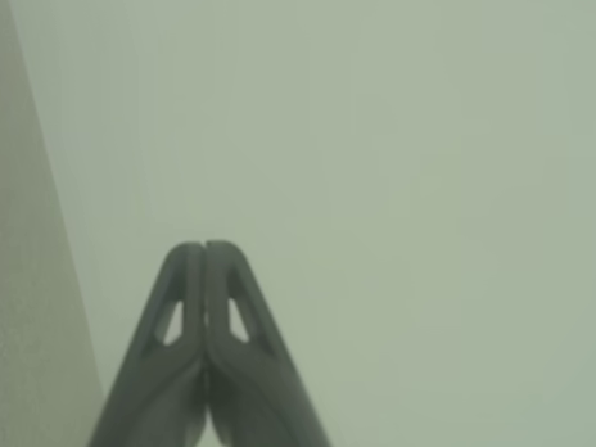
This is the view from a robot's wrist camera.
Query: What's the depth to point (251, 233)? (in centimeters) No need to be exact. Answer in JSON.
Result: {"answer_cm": 71}
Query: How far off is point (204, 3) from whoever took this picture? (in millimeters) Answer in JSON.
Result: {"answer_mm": 612}
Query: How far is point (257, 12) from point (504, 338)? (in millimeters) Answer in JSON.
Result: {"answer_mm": 440}
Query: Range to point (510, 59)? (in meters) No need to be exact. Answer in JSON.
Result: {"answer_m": 0.62}
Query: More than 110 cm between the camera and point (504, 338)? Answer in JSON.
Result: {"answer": false}
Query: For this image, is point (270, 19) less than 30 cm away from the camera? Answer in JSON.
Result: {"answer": false}
